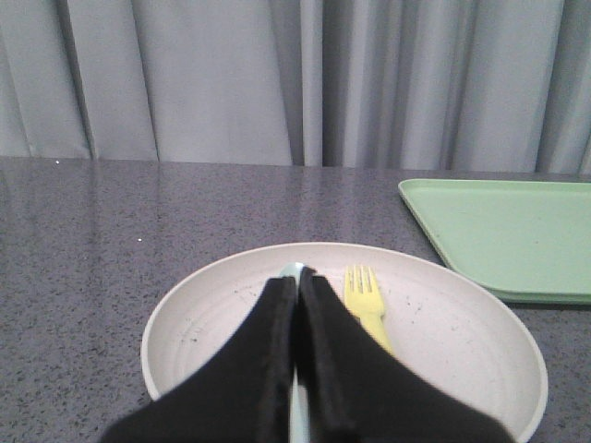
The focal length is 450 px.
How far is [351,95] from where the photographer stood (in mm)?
620

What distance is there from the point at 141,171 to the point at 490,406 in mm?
512

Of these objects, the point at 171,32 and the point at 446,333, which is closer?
the point at 446,333

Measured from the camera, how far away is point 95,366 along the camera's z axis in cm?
24.6

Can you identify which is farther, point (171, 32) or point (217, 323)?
point (171, 32)

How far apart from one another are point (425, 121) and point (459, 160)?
0.290ft

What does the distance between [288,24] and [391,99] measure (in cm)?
17.6

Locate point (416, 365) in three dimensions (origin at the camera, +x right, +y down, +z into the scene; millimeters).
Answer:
(66, 91, 252)

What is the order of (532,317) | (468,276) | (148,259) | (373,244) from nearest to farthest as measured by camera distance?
(532,317)
(468,276)
(148,259)
(373,244)

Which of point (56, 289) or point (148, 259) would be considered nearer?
point (56, 289)

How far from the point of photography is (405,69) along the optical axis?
625 millimetres

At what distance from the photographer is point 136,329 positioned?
279 millimetres

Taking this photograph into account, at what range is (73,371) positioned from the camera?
0.24 m

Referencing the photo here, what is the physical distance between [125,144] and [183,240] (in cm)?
30.6

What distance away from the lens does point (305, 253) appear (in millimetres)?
335

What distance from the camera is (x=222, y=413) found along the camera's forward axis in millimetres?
61

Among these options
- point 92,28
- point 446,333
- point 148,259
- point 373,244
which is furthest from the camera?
point 92,28

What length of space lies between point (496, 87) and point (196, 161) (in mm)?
432

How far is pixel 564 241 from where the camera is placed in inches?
16.28

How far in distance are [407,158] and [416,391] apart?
0.62 m

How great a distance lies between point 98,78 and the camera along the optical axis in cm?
61.0

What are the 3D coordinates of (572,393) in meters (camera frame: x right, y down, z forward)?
(0.144, 0.100, 0.237)

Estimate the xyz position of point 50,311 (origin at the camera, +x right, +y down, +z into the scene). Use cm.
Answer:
(-15.8, 7.1, 29.4)
